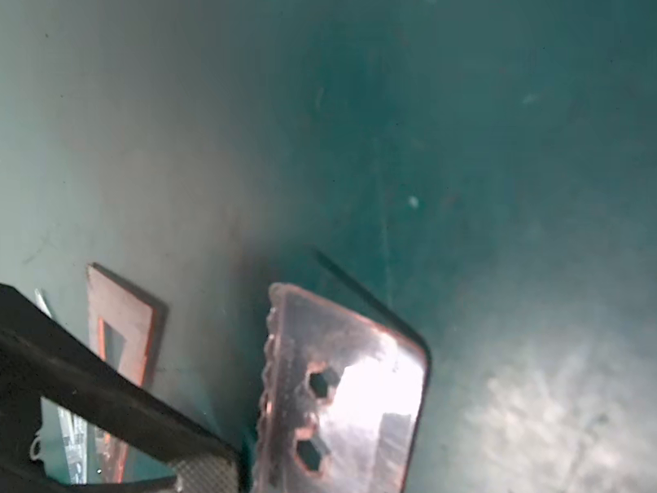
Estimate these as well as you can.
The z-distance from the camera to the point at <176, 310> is 15.1 cm.
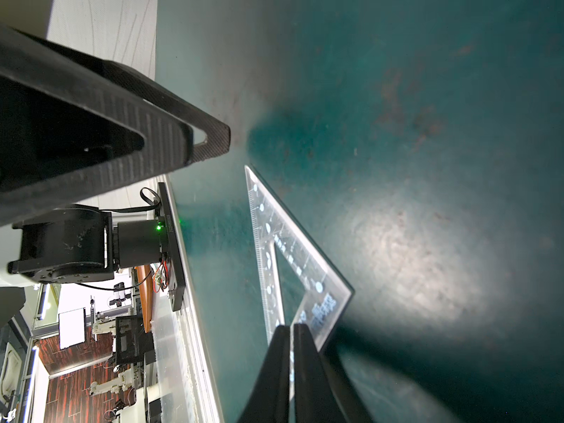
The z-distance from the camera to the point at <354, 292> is 8.1 cm.
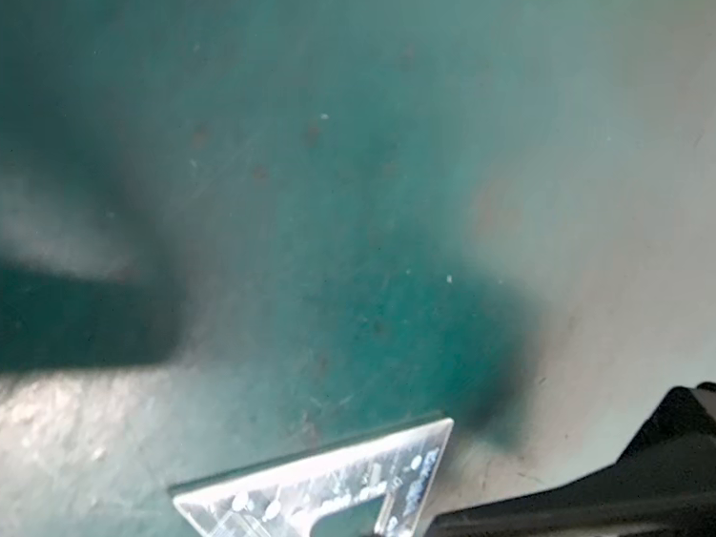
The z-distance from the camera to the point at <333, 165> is 11.2 cm.
